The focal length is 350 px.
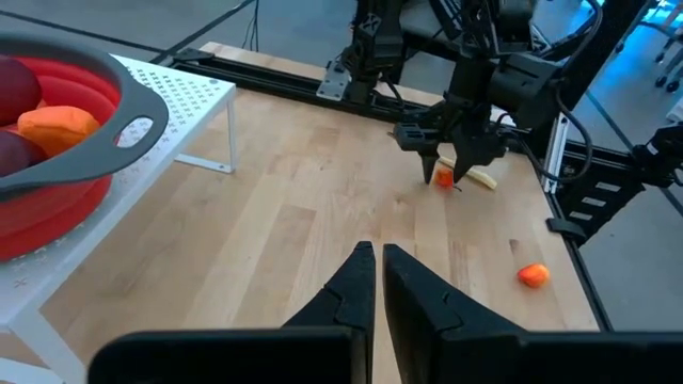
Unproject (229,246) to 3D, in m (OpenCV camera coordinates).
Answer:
(-0.136, 0.062, 0.412)

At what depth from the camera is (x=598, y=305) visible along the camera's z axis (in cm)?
43.9

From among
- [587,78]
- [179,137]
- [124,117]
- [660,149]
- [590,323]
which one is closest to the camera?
[124,117]

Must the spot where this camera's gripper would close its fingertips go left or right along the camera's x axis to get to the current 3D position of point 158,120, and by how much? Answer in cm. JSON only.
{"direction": "left", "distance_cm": 12.6}

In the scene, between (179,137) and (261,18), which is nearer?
(179,137)

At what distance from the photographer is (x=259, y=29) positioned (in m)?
3.13

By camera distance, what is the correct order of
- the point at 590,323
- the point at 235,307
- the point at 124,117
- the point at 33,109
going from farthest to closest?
the point at 590,323
the point at 235,307
the point at 33,109
the point at 124,117

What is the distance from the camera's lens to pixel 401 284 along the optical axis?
0.08 m

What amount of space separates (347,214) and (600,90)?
4.04 m

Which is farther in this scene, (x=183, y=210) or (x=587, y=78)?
(x=587, y=78)

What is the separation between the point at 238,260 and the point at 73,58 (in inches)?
9.58

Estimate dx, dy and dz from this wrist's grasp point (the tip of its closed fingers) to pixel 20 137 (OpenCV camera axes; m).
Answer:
(-0.180, -0.050, 0.071)

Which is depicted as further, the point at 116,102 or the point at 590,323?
the point at 590,323

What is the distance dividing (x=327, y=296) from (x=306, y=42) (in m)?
3.35

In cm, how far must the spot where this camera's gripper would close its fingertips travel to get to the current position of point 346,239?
34.2

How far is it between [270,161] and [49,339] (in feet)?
1.17

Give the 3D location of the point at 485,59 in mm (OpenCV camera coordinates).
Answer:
(170, -165, 416)

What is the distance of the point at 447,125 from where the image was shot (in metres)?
0.49

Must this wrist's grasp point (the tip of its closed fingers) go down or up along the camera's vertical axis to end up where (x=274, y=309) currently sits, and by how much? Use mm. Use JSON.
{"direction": "down", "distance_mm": 102}

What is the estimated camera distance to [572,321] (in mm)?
414

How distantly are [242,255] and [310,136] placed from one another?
0.894ft

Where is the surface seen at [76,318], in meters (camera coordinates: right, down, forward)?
(-0.253, 0.116, 0.323)

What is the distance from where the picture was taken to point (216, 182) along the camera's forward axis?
0.49 metres

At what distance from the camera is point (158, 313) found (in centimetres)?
34.0

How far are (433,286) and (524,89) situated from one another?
1.262ft

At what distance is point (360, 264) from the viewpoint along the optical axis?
8.9cm

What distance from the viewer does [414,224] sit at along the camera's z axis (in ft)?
1.61
